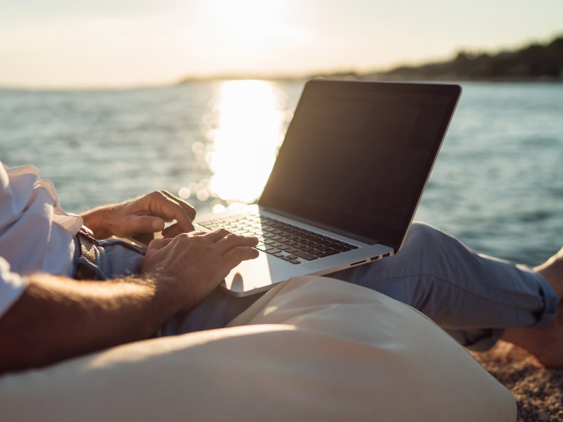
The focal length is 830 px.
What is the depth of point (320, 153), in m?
1.100
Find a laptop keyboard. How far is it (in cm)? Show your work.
Pixel: (281, 238)
Opposite edges: (199, 223), (356, 248)
Apparent size = √((356 - 199)² + (248 - 223)²) = 159 px
Real size ≈ 19.3 cm
Distance from the camera = focal length · real size / apparent size = 830 · 19.3 / 159 = 100.7 cm
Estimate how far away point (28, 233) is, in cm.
81.9
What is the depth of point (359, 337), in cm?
74.7
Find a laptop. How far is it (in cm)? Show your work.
Pixel: (340, 180)
Opposite edges: (231, 293), (434, 84)
Apparent size = √((434 - 231)² + (293 - 84)²) = 291 px
Real size ≈ 36.3 cm
Distance from the camera = focal length · real size / apparent size = 830 · 36.3 / 291 = 103.5 cm
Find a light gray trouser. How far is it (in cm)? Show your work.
Pixel: (427, 289)
Opposite edges: (162, 327), (549, 286)
Apparent size = √((549 - 162)² + (327 - 286)²) = 389 px
Real size ≈ 46.7 cm
Distance from the camera = focal length · real size / apparent size = 830 · 46.7 / 389 = 99.6 cm
